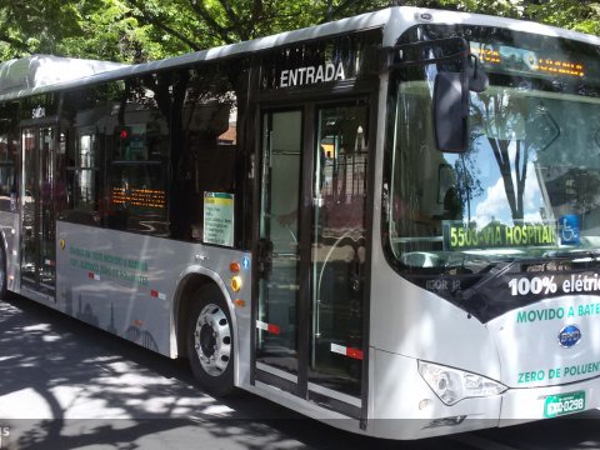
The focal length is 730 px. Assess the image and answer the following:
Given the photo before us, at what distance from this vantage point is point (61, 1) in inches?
468

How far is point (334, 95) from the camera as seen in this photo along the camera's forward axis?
16.4 feet

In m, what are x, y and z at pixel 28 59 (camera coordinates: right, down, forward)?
(-4.36, -2.65, 11.82)

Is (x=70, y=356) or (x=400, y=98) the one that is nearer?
(x=400, y=98)

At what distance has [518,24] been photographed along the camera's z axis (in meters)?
4.84

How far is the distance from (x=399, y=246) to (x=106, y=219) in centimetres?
466

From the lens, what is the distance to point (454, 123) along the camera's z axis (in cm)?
411

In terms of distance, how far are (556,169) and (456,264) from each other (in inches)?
41.9

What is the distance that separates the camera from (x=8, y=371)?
7264 mm

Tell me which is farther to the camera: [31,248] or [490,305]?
[31,248]

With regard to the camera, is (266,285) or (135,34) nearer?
(266,285)

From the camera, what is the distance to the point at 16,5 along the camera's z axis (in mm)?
11524

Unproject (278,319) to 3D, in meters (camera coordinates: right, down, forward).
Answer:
(-0.17, 0.71, 5.53)

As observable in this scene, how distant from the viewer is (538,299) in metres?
4.62

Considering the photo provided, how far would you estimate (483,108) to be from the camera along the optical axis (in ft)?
15.1

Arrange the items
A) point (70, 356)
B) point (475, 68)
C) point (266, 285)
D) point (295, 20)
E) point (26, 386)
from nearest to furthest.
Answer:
point (475, 68)
point (266, 285)
point (26, 386)
point (70, 356)
point (295, 20)

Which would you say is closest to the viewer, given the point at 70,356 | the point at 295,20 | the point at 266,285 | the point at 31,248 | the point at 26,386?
the point at 266,285

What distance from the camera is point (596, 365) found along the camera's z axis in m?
4.84

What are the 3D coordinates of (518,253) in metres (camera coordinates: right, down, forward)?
(1.40, 0.18, 4.65)

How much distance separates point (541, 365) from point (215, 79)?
11.8ft

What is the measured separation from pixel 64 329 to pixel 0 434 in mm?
4016

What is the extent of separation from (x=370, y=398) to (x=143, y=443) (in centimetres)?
183

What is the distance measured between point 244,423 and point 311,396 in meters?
0.97
